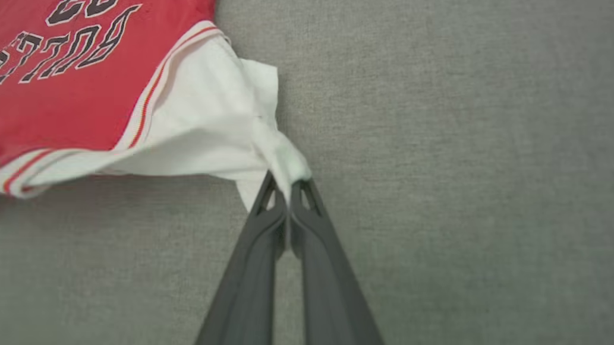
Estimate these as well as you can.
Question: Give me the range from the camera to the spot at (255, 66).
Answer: I'd say 165 millimeters.

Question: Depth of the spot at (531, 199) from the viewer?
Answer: I'd estimate 131 millimeters.

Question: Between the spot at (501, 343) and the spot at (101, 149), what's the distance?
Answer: Somewhere around 221 millimeters.

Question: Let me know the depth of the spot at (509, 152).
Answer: I'd say 138 millimeters.

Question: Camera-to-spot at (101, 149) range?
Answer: Maybe 165 millimeters.

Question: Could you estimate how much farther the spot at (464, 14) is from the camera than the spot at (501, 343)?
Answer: 46 millimeters, approximately.

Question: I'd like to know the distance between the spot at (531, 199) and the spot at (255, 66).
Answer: 151 millimeters

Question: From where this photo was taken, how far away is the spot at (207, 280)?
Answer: Its depth is about 147 millimeters.

